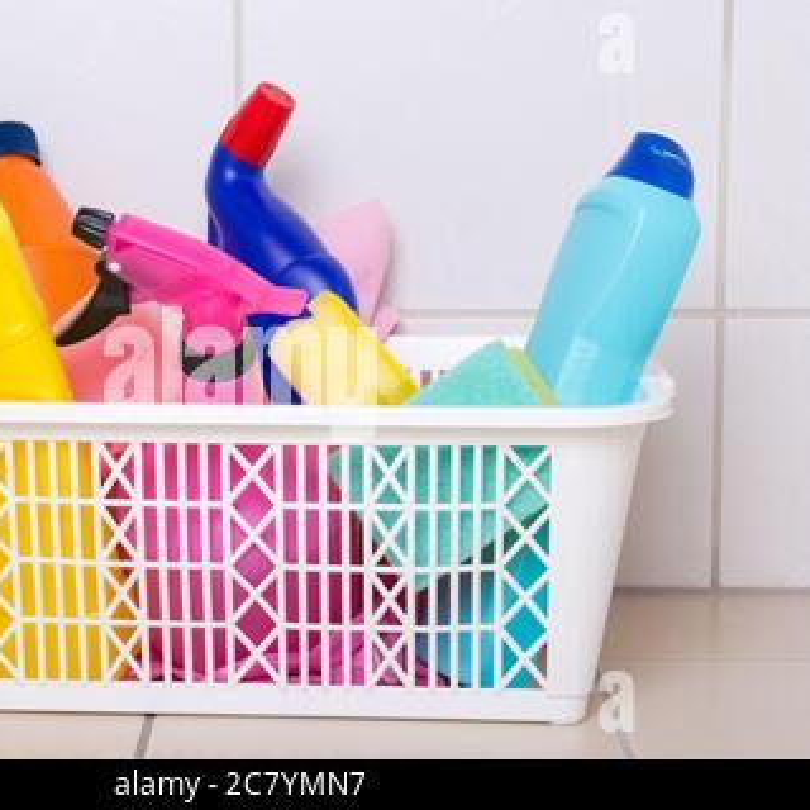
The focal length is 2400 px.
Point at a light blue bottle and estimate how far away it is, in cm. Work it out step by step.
Location: (618, 277)
Edge pixels: (568, 403), (669, 140)
Size in the image = sqrt((669 - 568)**2 + (403 - 140)**2) = 282 px
Actual size ~ 12.3 cm
Depth = focal length * actual size / size in the image = 2400 * 12.3 / 282 = 104.7 cm
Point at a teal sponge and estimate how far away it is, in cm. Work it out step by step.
Location: (451, 472)
Edge pixels: (386, 553), (535, 370)
Size in the image = sqrt((535 - 386)**2 + (553 - 370)**2) = 236 px
Actual size ~ 10.3 cm
Depth = focal length * actual size / size in the image = 2400 * 10.3 / 236 = 104.7 cm
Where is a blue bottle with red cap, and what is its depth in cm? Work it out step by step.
Location: (267, 216)
Edge pixels: (241, 107), (297, 401)
Size in the image = sqrt((297 - 241)**2 + (401 - 107)**2) = 299 px
Actual size ~ 14.4 cm
Depth = focal length * actual size / size in the image = 2400 * 14.4 / 299 = 115.6 cm
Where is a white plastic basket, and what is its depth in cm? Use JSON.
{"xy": [269, 550], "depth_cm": 106.3}
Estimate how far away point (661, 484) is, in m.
1.253
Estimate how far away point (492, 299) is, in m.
1.232
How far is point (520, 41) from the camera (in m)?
1.212
